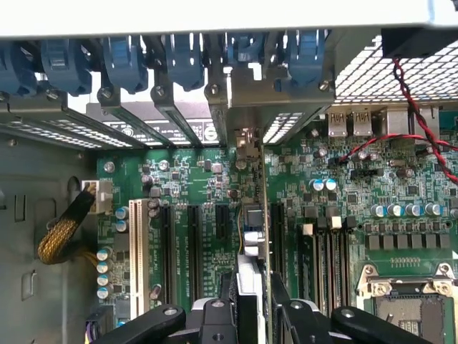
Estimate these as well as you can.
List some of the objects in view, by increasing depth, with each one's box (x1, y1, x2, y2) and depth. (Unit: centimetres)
- blue plastic latch: [103, 36, 148, 95]; 9.0 cm
- blue plastic latch: [286, 29, 325, 87]; 9.0 cm
- blue plastic latch: [41, 39, 92, 96]; 9.1 cm
- blue plastic latch: [165, 34, 204, 92]; 9.2 cm
- blue plastic latch: [0, 42, 37, 97]; 9.4 cm
- blue plastic latch: [228, 33, 265, 66]; 9.5 cm
- green motherboard: [97, 130, 458, 343]; 21.0 cm

